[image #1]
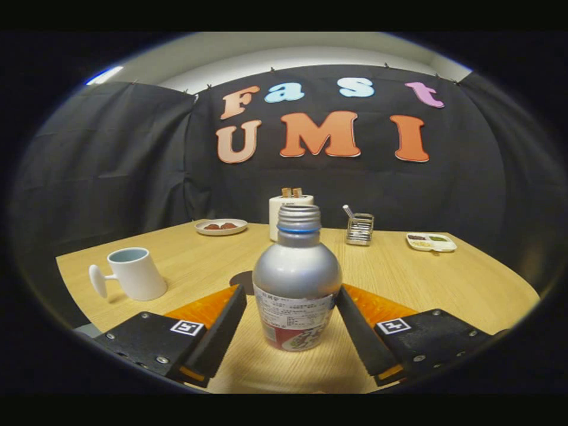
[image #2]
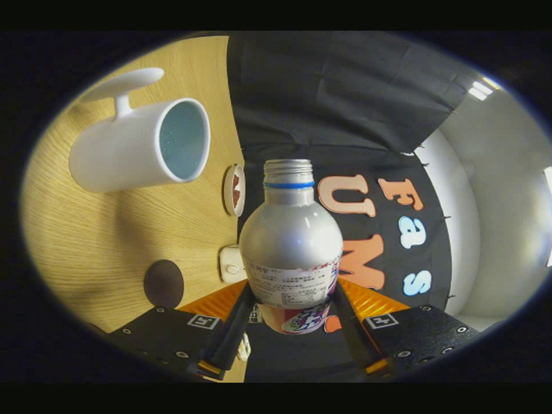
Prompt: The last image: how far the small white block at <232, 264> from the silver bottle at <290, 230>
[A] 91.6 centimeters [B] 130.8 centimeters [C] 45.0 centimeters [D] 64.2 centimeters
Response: [C] 45.0 centimeters

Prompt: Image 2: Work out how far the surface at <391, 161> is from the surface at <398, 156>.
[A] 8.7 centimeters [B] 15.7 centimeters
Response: [A] 8.7 centimeters

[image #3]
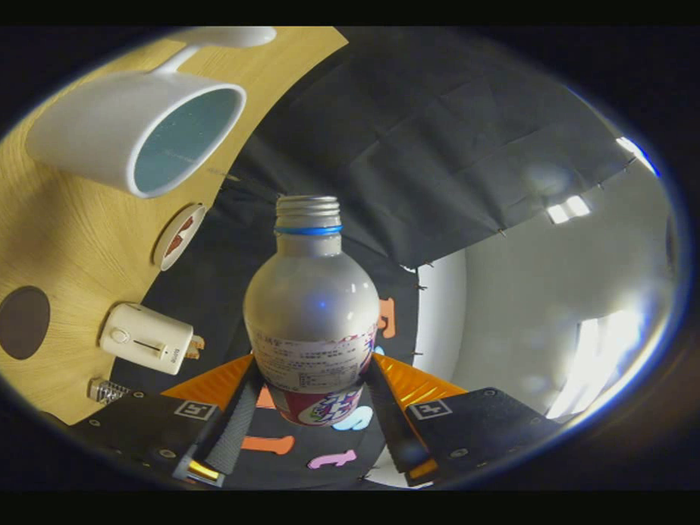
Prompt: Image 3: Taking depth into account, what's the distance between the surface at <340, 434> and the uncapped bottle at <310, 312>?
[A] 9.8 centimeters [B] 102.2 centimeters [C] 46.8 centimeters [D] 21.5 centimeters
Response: [B] 102.2 centimeters

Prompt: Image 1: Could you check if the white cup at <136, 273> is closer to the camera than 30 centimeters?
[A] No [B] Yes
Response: [B] Yes

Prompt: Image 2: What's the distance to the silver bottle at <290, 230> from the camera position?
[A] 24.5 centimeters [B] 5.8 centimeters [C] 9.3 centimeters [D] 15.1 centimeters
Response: [C] 9.3 centimeters

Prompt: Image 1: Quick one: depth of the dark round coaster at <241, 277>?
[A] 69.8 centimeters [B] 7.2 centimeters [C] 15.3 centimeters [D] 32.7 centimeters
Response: [D] 32.7 centimeters

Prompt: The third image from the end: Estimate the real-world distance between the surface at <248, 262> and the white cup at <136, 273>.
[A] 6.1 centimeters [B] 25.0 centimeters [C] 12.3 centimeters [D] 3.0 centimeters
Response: [B] 25.0 centimeters

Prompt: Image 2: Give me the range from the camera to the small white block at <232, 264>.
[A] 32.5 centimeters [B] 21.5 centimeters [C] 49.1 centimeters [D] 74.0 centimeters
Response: [C] 49.1 centimeters

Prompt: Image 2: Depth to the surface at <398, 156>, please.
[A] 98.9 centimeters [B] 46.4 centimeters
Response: [A] 98.9 centimeters

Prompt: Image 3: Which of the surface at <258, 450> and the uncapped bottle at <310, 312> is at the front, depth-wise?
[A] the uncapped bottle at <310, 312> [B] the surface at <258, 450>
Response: [A] the uncapped bottle at <310, 312>

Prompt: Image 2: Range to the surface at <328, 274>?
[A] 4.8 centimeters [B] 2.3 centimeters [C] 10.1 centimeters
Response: [C] 10.1 centimeters

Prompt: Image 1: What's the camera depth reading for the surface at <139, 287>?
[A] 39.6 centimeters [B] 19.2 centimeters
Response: [B] 19.2 centimeters

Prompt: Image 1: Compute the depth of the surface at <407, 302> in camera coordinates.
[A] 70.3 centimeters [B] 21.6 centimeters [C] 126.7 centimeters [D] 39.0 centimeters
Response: [B] 21.6 centimeters

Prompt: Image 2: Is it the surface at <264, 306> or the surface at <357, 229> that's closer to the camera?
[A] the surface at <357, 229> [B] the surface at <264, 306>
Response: [B] the surface at <264, 306>

